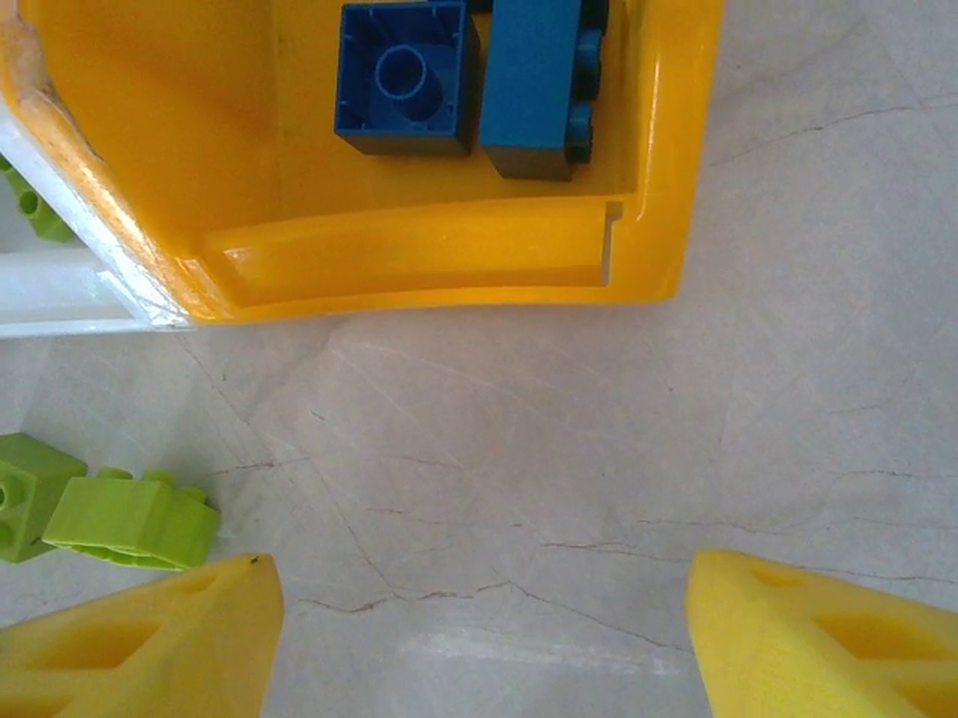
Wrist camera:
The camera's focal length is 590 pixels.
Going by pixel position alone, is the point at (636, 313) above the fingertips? yes
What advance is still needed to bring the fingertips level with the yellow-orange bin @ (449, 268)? 5.9 cm
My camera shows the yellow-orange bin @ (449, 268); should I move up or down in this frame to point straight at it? up
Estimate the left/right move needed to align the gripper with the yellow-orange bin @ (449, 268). left by 0.7 cm
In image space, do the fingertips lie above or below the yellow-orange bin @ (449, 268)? below
